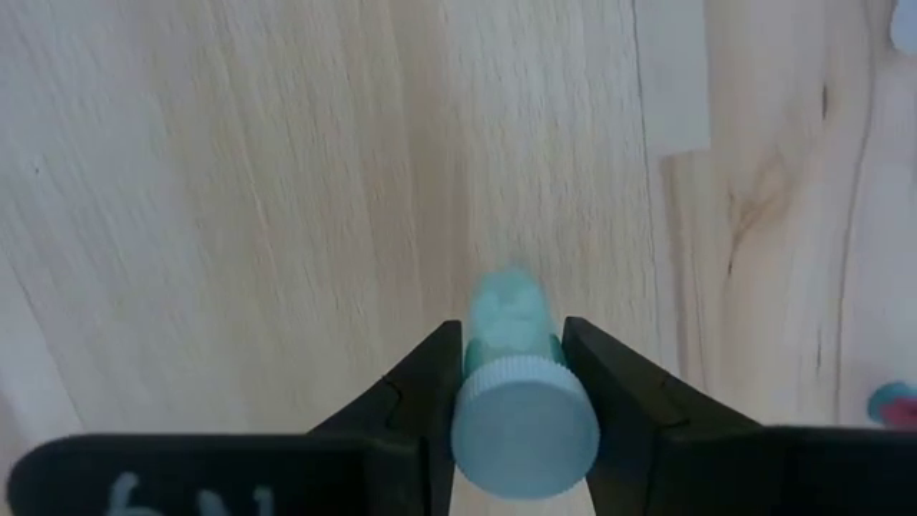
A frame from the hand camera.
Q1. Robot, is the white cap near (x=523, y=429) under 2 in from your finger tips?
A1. Yes

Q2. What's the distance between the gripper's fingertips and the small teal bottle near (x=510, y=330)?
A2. 0.8 cm

